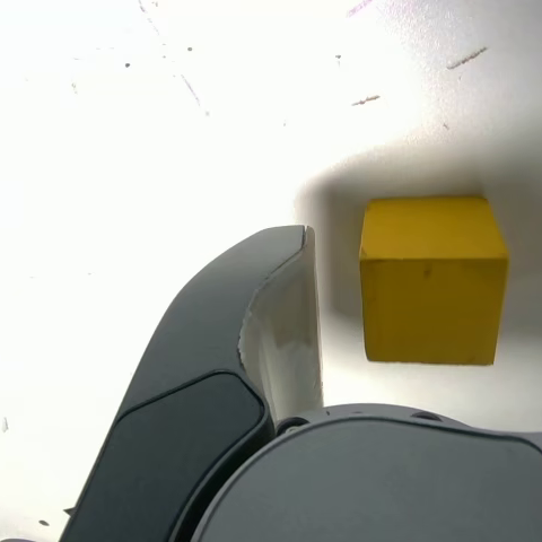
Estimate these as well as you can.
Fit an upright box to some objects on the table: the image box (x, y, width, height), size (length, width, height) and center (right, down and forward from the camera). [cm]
yellow cube: [359, 196, 149, 169], [4.0, 3.9, 4.0], [5.1, 0.1, 14.1] cm

